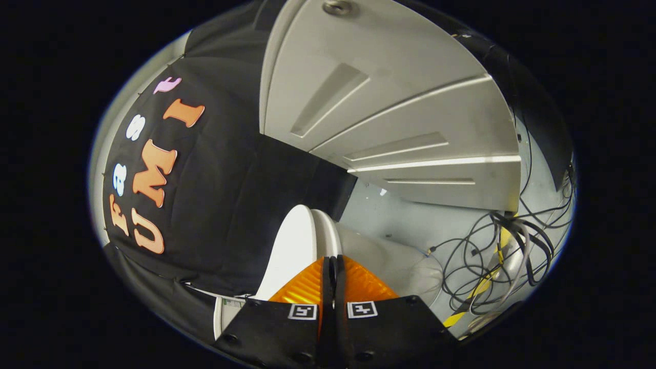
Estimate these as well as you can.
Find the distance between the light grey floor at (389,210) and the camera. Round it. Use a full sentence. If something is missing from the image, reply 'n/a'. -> The light grey floor at (389,210) appears at a camera distance of 64 cm.
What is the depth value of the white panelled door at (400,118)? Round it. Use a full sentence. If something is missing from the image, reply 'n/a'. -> The range from the camera to the white panelled door at (400,118) is 15 cm.
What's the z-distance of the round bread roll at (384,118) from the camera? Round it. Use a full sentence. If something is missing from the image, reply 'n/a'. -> n/a
